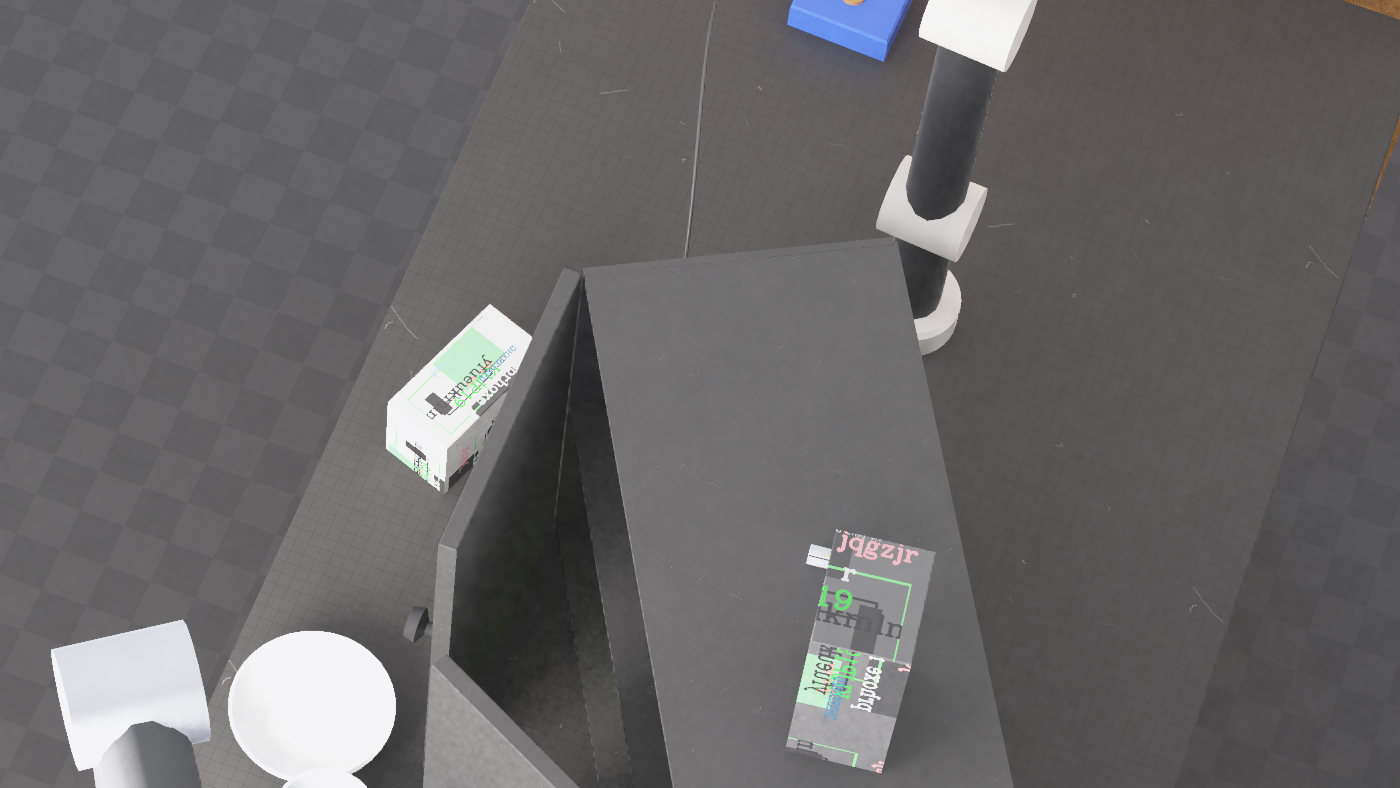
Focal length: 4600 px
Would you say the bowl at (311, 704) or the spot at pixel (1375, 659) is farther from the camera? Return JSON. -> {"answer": "spot at pixel (1375, 659)"}
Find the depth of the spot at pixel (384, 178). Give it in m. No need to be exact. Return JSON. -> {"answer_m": 4.8}
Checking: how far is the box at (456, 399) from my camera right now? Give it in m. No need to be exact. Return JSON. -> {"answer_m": 3.6}
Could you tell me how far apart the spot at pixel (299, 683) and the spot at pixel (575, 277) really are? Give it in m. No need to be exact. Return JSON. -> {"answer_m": 0.5}
